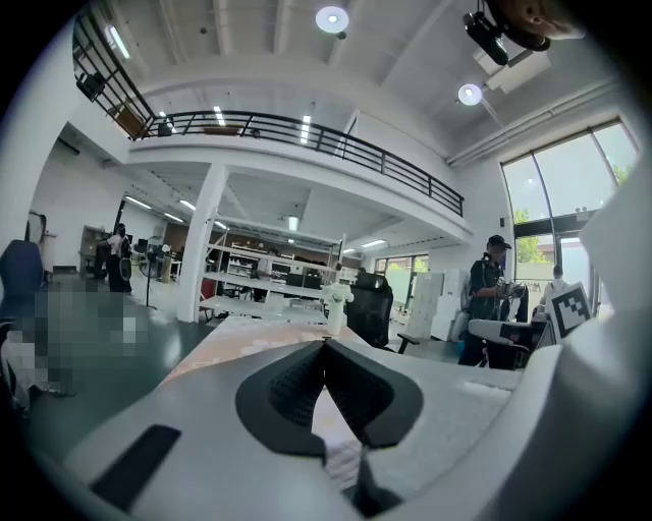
How far is the spot at pixel (212, 294) from me, looking through this camera? Measure in m. A rough figure will do.
2.2 m
What is the distance between the camera and the spot at pixel (443, 159)? Measure in m. A rough figure will do.
3.1 m
For the spot at pixel (429, 235) and the spot at pixel (316, 302), whose distance to the camera is larger?
the spot at pixel (429, 235)
From this vantage point, how far off is the spot at pixel (227, 297)? Measure in m. A rough figure will do.
2.4 m
